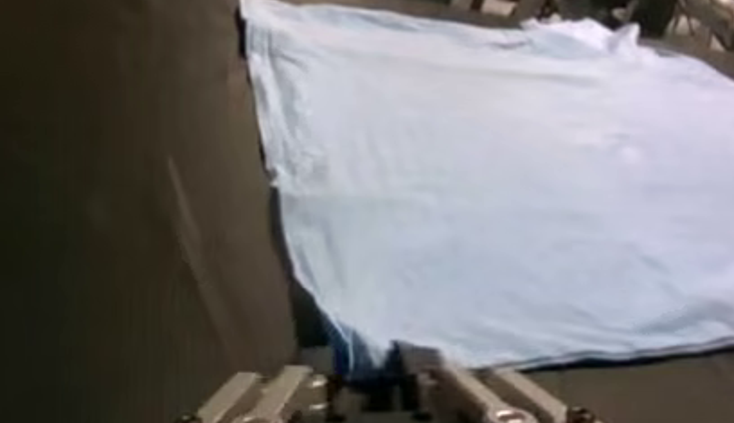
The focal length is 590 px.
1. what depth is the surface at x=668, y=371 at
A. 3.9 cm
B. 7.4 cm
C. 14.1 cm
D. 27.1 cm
D
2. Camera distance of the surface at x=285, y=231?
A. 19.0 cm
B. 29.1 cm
B
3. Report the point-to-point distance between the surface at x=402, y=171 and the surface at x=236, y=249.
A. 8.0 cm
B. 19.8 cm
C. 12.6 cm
C
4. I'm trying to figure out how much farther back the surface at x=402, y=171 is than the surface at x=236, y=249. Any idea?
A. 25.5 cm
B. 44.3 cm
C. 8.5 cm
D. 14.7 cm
C
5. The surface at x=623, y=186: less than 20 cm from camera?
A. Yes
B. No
B
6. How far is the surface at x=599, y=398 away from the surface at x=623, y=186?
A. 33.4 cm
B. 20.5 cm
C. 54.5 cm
B
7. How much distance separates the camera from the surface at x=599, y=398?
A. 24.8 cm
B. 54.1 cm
A
